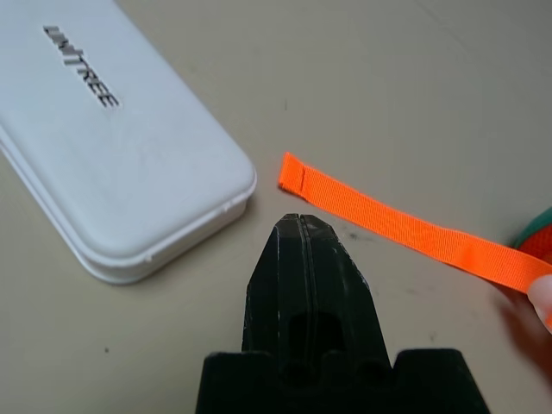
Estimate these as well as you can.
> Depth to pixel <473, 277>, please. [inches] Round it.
9
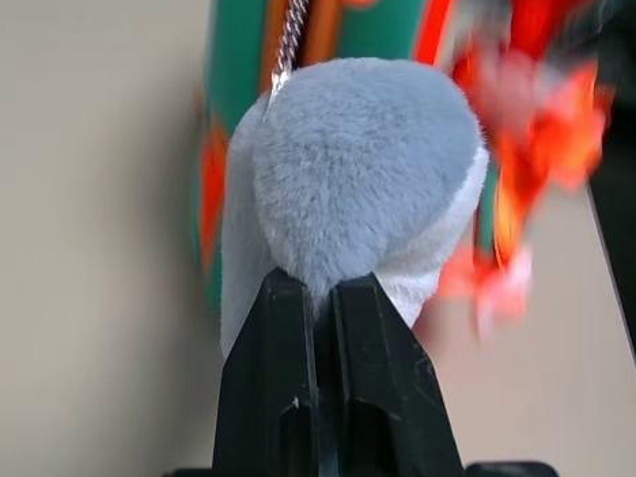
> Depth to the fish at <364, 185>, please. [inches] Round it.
5
